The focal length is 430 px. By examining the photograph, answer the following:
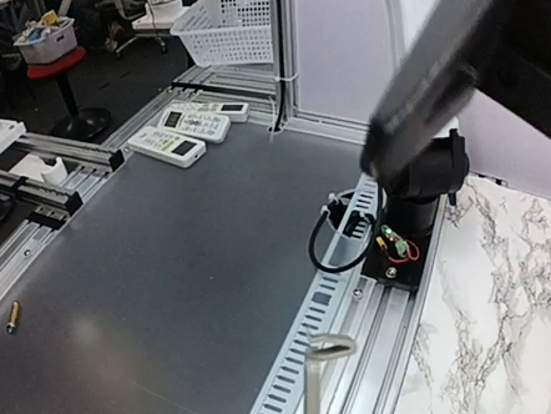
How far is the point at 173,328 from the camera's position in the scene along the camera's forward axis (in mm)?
447

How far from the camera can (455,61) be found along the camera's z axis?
0.212 ft

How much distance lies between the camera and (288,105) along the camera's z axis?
725 millimetres

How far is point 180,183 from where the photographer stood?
0.627m

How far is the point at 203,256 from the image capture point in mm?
522

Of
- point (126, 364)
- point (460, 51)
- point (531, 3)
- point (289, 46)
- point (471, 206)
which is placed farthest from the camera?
point (289, 46)

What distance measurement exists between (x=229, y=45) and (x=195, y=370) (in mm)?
669

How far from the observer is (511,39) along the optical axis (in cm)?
10.0

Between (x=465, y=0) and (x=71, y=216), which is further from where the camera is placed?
(x=71, y=216)

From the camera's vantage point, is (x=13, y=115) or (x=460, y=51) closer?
(x=460, y=51)

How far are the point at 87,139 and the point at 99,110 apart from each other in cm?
30.6

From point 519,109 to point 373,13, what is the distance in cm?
53.7

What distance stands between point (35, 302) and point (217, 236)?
0.255 meters

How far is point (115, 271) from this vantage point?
0.513 metres

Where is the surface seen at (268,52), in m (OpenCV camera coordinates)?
(-0.016, -0.320, 0.857)

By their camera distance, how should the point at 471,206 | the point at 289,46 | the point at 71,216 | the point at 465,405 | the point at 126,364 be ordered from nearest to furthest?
the point at 465,405 → the point at 126,364 → the point at 471,206 → the point at 71,216 → the point at 289,46

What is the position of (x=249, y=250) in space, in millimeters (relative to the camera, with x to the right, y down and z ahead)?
(-31, 52, 524)

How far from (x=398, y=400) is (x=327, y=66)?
510mm

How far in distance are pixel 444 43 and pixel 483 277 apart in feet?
1.557

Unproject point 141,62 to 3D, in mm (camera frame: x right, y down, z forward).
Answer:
(-941, -1014, 2813)

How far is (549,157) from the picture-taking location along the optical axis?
21.97 inches

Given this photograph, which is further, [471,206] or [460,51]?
[471,206]

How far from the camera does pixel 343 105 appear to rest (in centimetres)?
70.2
